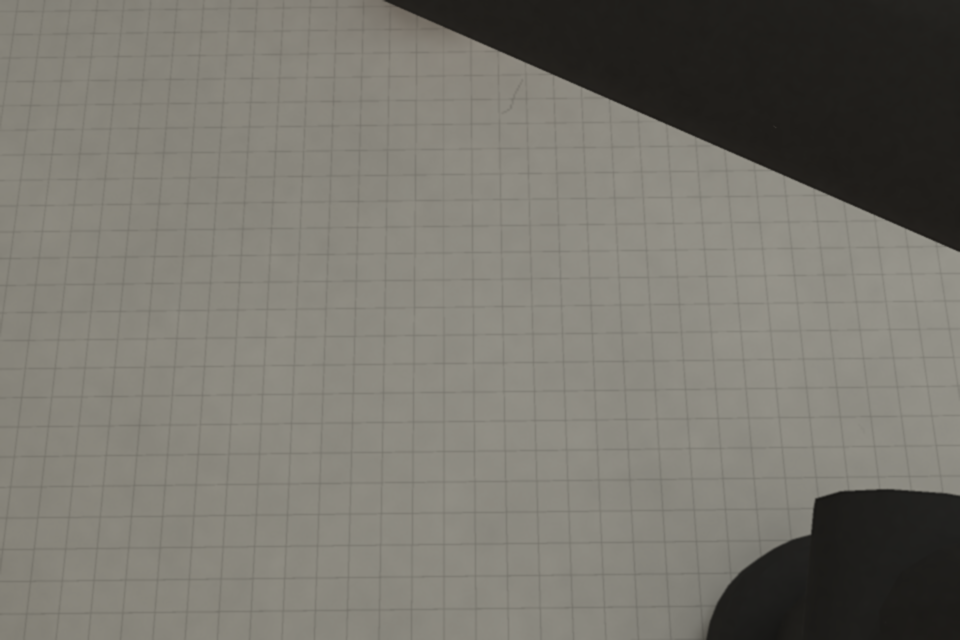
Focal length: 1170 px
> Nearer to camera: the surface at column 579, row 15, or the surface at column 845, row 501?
surface at column 579, row 15
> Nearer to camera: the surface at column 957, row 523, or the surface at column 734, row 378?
surface at column 957, row 523
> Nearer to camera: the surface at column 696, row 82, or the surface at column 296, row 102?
surface at column 696, row 82
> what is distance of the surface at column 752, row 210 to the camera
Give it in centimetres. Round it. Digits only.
49
